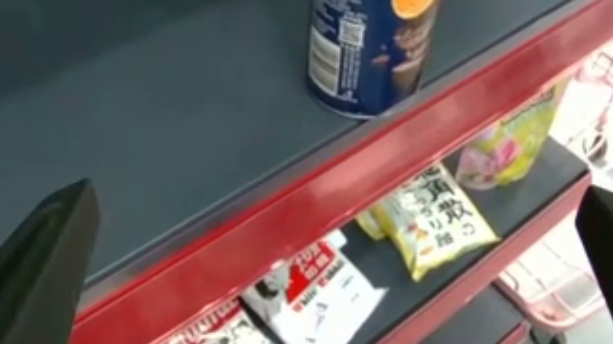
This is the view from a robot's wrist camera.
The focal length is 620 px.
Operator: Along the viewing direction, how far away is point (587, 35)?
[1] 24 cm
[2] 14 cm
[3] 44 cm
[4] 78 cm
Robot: 3
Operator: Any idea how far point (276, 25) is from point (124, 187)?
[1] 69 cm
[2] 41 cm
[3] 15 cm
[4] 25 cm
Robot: 3
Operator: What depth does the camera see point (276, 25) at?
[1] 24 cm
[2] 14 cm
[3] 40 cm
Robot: 3
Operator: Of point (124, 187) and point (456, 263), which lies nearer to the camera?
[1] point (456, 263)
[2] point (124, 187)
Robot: 2
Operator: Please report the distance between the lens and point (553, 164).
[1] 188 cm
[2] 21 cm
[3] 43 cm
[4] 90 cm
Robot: 4
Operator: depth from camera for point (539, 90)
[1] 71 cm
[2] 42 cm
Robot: 2
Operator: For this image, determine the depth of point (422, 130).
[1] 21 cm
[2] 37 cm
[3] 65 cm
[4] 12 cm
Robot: 2
